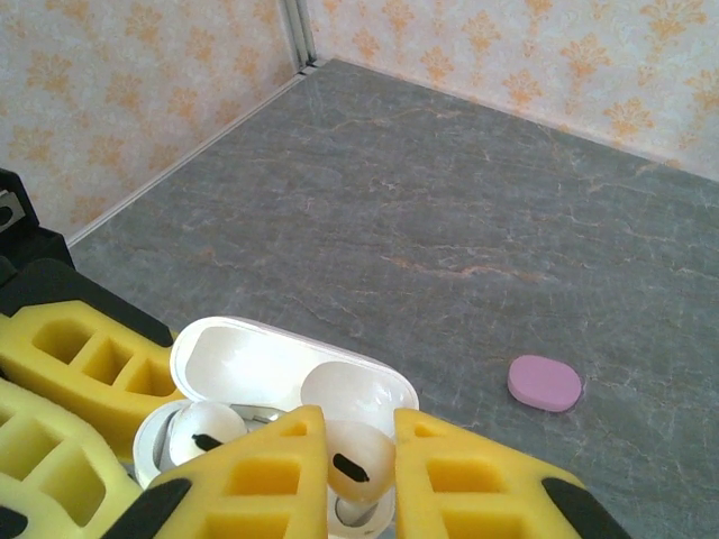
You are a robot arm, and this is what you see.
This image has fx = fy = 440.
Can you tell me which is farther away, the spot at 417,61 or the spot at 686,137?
spot at 417,61
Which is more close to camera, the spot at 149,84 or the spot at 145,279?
spot at 145,279
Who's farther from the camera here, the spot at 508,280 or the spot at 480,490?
spot at 508,280
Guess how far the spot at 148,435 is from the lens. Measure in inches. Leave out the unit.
3.8
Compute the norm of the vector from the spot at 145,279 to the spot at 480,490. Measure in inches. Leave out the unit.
21.3
